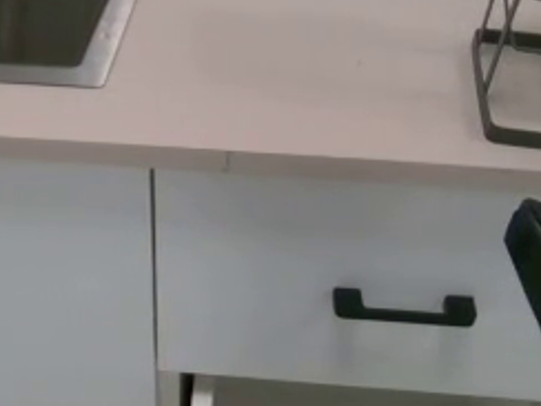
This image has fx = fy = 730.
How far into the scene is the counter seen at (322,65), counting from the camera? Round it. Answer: The depth at the counter seen at (322,65) is 22 inches.
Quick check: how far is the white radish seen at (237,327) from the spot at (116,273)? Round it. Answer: I don't see the white radish anywhere in the frame.
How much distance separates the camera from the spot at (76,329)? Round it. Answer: Seen from the camera, the spot at (76,329) lies at a depth of 22 inches.
